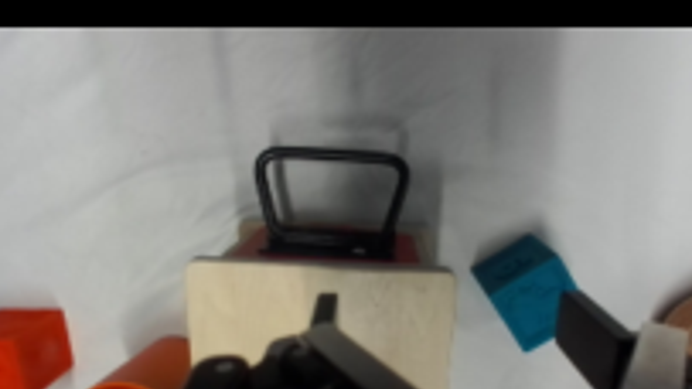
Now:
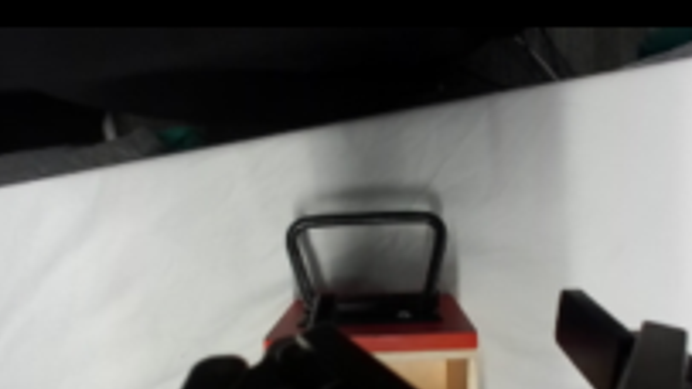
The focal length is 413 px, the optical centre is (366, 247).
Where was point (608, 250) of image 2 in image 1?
[577, 66]
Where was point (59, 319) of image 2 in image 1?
[15, 103]
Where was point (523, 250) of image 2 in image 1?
[493, 60]
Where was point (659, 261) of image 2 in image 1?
[625, 81]
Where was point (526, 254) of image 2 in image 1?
[497, 64]
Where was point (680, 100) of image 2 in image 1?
out of view
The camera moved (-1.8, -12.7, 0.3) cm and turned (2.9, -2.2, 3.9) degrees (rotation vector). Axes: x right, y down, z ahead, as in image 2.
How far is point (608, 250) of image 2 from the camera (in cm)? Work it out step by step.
Same point in image 1: (577, 66)
Lens distortion: small
Corrected for the turn = (577, 66) rotated by (-2.9, 2.2, -3.9) degrees = (580, 73)
Parallax in y = 73 - 250 = -177 px
Pixels from centre = 73 - 247 = -174 px
Depth = (focal length * move down - pixels from centre * move ahead) / parallax = (413 * (-12.7) - (-174) * 0.3) / (-177) = (-5245.1 - (-52.2)) / (-177) = -5192.9 / (-177) = 29.3 cm
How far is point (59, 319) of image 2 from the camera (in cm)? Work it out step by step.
Same point in image 1: (15, 103)
Lens distortion: small
Corrected for the turn = (15, 103) rotated by (-2.9, 2.2, -3.9) degrees = (38, 153)
Parallax in y = 153 - 319 = -166 px
Pixels from centre = 153 - 247 = -94 px
Depth = (focal length * move down - pixels from centre * move ahead) / parallax = (413 * (-12.7) - (-94) * 0.3) / (-166) = (-5245.1 - (-28.2)) / (-166) = -5216.9 / (-166) = 31.4 cm
